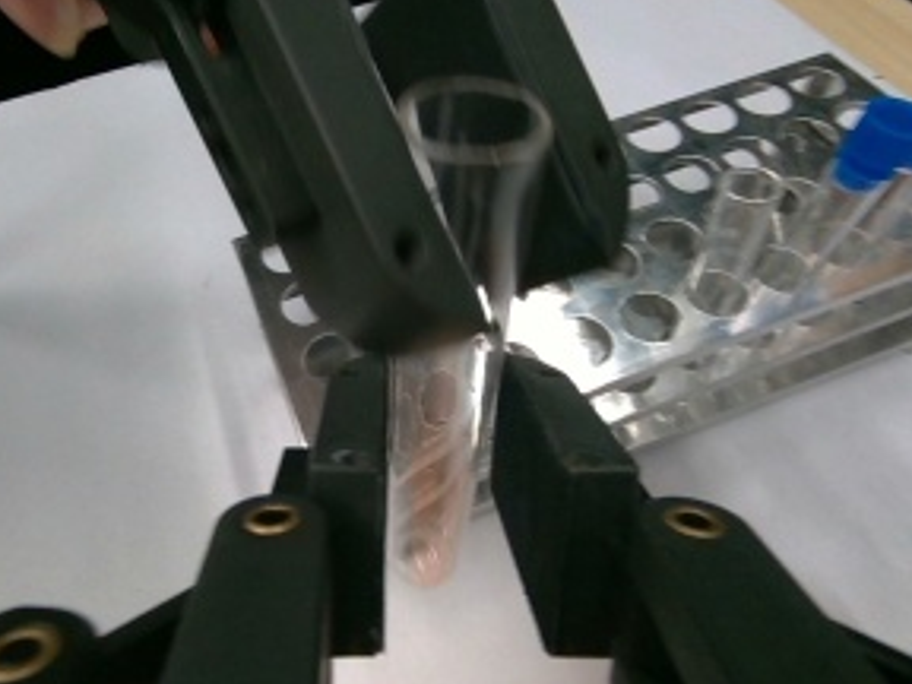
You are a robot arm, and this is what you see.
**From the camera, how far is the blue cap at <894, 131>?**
roughly 17cm

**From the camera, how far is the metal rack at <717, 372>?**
roughly 23cm

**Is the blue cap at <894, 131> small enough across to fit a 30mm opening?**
yes

